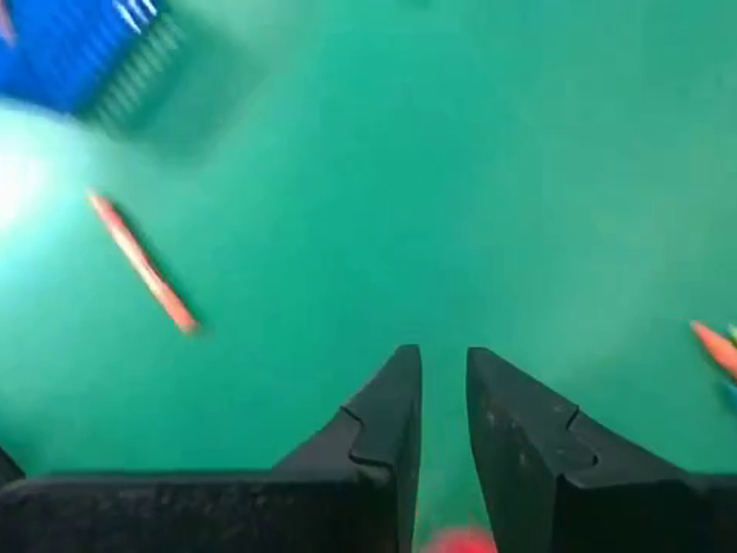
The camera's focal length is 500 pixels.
Question: Given the spot at x=521, y=49 and the spot at x=384, y=389, return the one farther from the camera. Reply in plain English.
Answer: Depth comparison of the spot at x=521, y=49 and the spot at x=384, y=389: the farther is the spot at x=521, y=49.

Question: Would you say the spot at x=112, y=214 lies more than 0.14 meters from where the camera is? (Y/N)
Answer: Y

Question: Given the spot at x=662, y=464 and the spot at x=194, y=418, return the one farther from the camera. Reply in plain English.
Answer: Between the spot at x=194, y=418 and the spot at x=662, y=464, the one that lies farther from the camera is the spot at x=194, y=418.

Question: Along the viewing direction, how far away is the spot at x=361, y=137? No need to be exact. Reply in plain English.
Answer: From where the picture was taken, the spot at x=361, y=137 is about 0.25 meters away.

Question: Not the pixel distance, the real one: how far is the spot at x=361, y=137 from the spot at x=112, y=214? No need to be exact. Reply in plain English.
Answer: The spot at x=112, y=214 lies at a distance from the spot at x=361, y=137 of about 0.14 meters.

Question: Estimate depth: the spot at x=257, y=349. No need to be exact. Reply in plain English.
Answer: In camera coordinates, the spot at x=257, y=349 has a depth of 0.25 meters.

